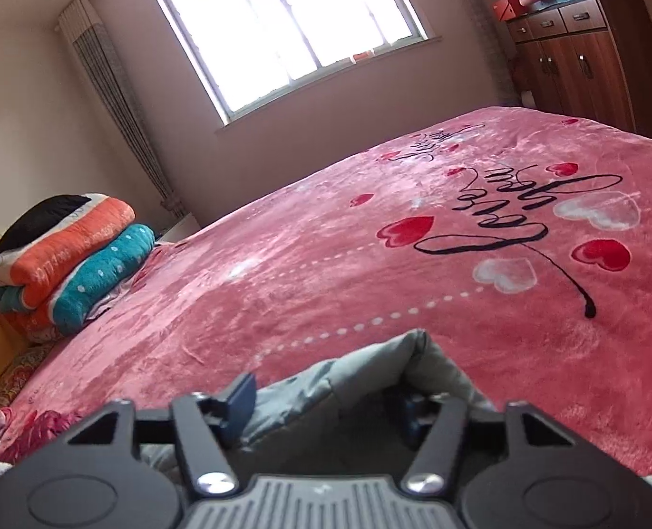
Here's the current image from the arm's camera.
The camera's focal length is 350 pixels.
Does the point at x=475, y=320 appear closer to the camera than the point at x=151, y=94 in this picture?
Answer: Yes.
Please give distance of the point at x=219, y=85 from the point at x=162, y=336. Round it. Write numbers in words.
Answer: One hundred eighty-nine centimetres.
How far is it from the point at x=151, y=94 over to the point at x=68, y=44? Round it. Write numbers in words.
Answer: Eighty-four centimetres.
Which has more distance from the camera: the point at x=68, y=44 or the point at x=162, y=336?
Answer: The point at x=68, y=44.
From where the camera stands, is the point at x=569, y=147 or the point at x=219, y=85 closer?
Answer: The point at x=569, y=147.
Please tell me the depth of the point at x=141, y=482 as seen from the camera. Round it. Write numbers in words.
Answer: Five centimetres.
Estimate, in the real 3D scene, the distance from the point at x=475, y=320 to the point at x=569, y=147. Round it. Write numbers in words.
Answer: Forty centimetres.
